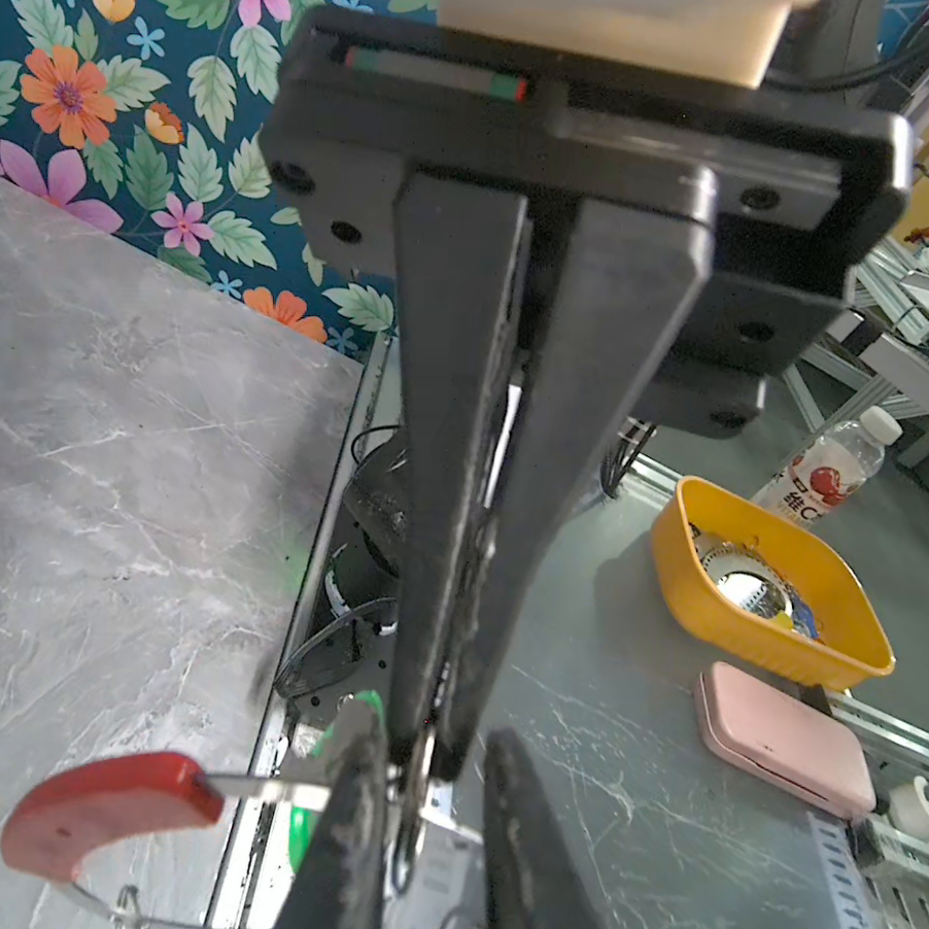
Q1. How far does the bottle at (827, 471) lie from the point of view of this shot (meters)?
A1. Roughly 0.785m

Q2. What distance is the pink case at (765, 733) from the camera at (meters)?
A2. Roughly 0.575m

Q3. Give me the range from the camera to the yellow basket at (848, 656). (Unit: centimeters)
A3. Roughly 63.9cm

